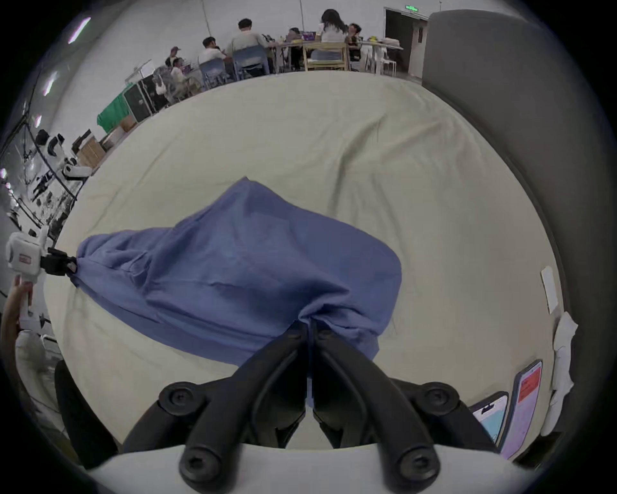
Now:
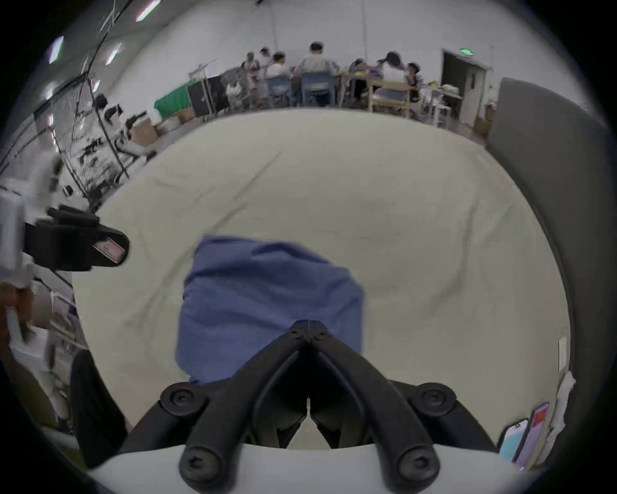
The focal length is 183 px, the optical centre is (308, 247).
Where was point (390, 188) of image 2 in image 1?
[259, 129]
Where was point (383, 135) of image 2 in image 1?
[283, 87]
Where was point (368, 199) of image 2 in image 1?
[230, 146]
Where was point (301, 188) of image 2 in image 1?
[178, 158]
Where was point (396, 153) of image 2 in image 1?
[287, 98]
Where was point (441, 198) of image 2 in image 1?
[321, 122]
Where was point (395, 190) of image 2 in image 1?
[264, 129]
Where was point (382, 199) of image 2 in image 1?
[245, 141]
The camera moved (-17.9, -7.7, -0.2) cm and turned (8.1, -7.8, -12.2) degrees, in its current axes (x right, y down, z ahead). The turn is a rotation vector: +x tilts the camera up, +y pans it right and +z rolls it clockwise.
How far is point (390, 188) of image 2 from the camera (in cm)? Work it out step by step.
In image 1: (259, 129)
Lens distortion: too large to triangulate
Estimated depth ≈ 35.2 cm
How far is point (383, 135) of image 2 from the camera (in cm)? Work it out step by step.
In image 1: (283, 87)
Lens distortion: too large to triangulate
Estimated depth ≈ 55.3 cm
